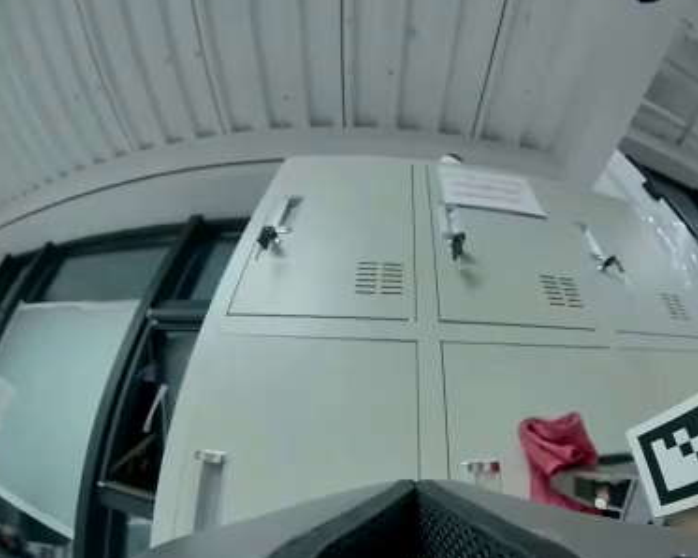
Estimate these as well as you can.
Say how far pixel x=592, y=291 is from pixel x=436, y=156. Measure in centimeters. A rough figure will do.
Approx. 124cm
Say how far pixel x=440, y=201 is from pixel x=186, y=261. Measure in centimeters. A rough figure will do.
Approx. 166cm
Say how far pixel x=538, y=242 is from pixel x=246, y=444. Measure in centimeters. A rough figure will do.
Approx. 55cm
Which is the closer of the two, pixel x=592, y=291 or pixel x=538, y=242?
Pixel x=592, y=291
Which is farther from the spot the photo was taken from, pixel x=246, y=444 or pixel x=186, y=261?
Pixel x=186, y=261
